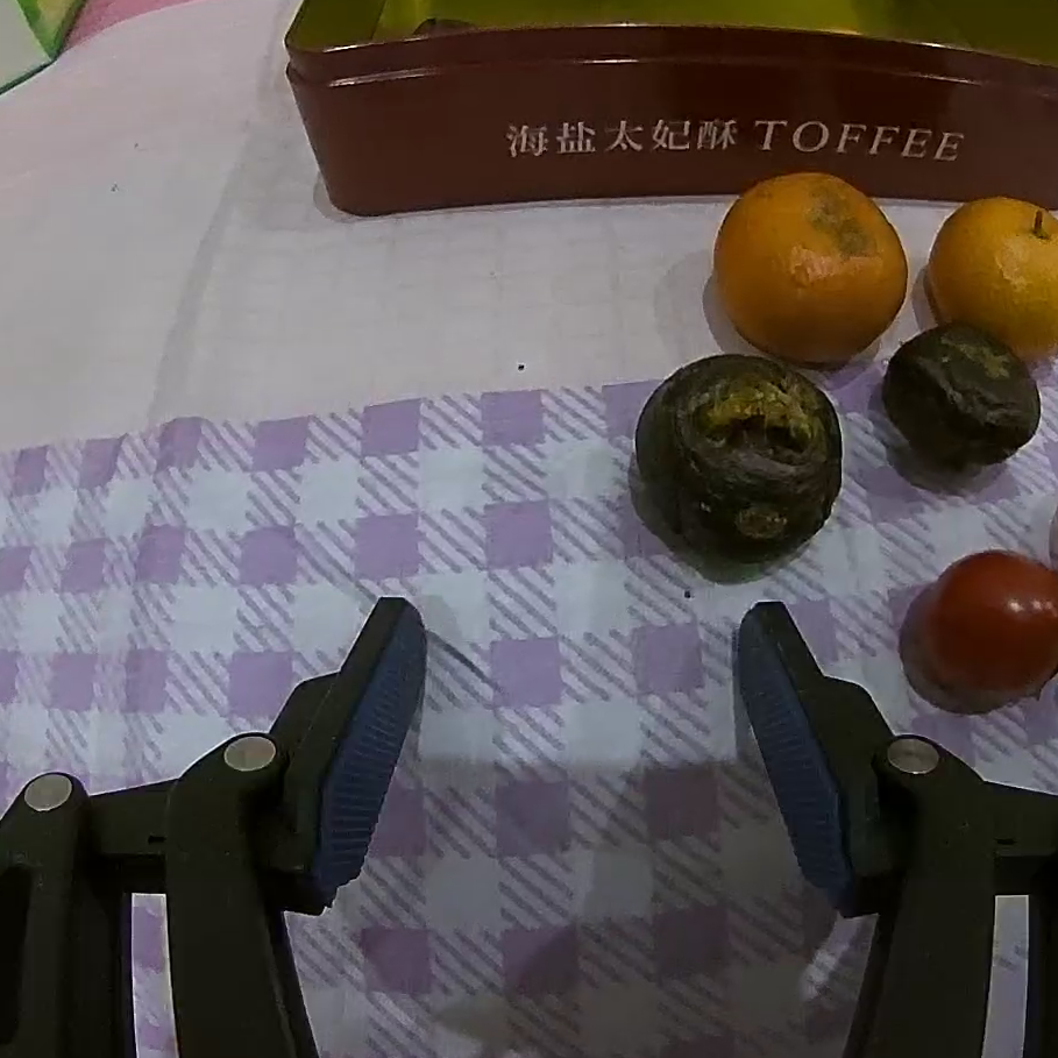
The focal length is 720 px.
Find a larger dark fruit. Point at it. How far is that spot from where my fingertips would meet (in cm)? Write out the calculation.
Where the fingertips would meet: at (576, 613), depth ≈ 13.1 cm
Larger dark fruit: at (736, 463), depth ≈ 11.9 cm
Forward = object depth - fingertip depth = 11.9 - 13.1 = -1.2 cm
Right of the fingertips ≈ 2.7 cm
Down from the fingertips ≈ -2.9 cm
Distance = √(forward² + right² + down²) = √((-1.2)² + 2.7² + (-2.9)²) = 4.1 cm
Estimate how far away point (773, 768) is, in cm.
9.8
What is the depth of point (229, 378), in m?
0.16
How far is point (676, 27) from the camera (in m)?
0.14
